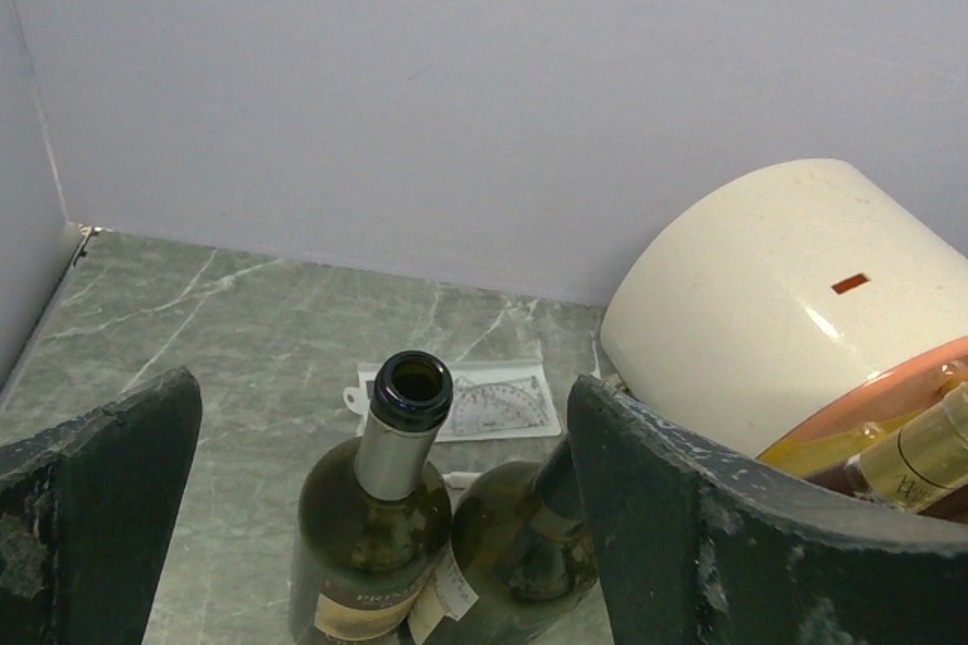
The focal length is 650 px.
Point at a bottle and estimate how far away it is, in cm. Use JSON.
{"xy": [371, 524], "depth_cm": 28.1}
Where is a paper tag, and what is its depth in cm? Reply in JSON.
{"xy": [448, 599], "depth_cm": 32.6}
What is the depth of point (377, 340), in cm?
60.7
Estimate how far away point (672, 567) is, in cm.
9.0
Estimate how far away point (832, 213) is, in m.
0.427
